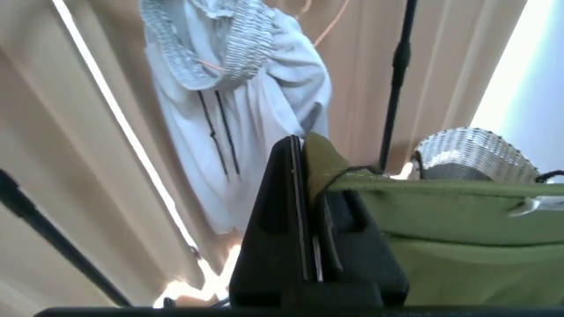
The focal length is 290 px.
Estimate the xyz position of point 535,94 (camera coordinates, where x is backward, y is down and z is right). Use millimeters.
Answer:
(-1060, -234, 938)

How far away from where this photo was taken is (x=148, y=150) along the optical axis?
1.972 feet

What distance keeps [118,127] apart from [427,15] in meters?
0.733

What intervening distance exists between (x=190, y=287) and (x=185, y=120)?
70.5 cm

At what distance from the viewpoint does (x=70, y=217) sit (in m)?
0.591

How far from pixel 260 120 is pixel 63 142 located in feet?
1.299

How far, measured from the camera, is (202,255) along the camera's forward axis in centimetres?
92.5

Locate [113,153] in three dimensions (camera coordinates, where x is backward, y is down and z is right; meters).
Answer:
(-0.565, -0.008, -0.335)

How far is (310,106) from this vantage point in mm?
300

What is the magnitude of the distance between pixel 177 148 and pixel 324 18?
41.1cm

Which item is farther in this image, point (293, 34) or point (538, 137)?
point (538, 137)

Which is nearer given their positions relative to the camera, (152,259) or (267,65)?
(267,65)

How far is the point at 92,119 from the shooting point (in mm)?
504

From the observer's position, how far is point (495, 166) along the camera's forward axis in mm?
852

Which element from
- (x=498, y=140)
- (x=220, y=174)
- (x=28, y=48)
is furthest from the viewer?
(x=498, y=140)

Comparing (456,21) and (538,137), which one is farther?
(538,137)

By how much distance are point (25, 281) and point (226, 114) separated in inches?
25.97

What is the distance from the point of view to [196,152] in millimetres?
594

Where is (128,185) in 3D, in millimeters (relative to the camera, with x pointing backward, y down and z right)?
(-630, 61, -340)

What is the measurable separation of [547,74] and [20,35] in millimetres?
1440

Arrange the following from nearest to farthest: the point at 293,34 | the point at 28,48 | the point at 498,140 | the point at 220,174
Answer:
the point at 293,34 < the point at 28,48 < the point at 220,174 < the point at 498,140

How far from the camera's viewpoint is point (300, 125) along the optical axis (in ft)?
1.014

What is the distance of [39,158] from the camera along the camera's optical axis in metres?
0.496
